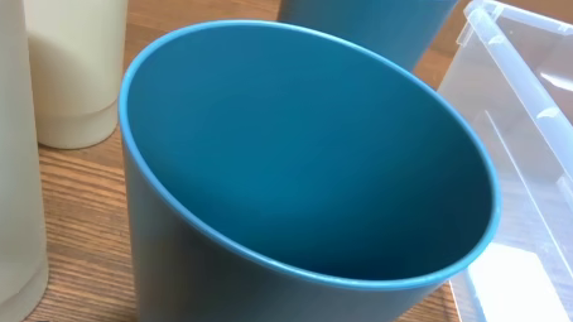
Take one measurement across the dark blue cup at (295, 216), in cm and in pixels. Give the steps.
Real size ~ 8.4 cm
Edge pixels: (131, 232), (498, 198)
Apparent size = sqrt((498 - 131)**2 + (232 - 198)**2) = 369 px
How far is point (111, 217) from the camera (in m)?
0.263
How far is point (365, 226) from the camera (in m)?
0.145
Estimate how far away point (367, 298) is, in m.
0.074
